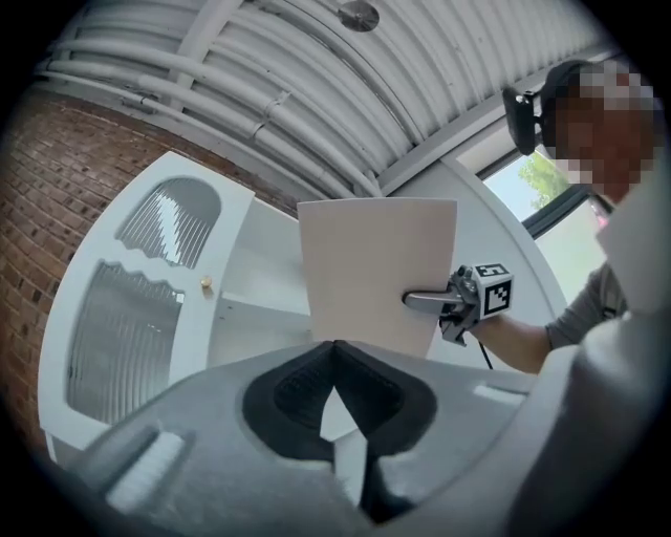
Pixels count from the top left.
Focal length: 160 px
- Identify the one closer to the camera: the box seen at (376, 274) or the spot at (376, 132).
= box seen at (376, 274)
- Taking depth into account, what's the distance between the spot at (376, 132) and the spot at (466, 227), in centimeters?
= 101.5
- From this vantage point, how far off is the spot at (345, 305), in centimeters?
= 24.6
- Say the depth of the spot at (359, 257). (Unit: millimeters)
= 221
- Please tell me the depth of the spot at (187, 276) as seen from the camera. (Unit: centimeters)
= 22.4
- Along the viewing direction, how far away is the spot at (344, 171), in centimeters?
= 96.1
